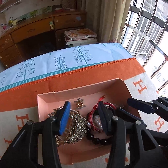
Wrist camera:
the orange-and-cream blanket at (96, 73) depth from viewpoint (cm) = 22.2
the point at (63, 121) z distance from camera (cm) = 8.2
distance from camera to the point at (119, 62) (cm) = 25.4
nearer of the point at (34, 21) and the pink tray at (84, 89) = pink tray at (84, 89)
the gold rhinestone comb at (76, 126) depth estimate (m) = 0.122
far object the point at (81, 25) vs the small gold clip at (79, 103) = point at (81, 25)
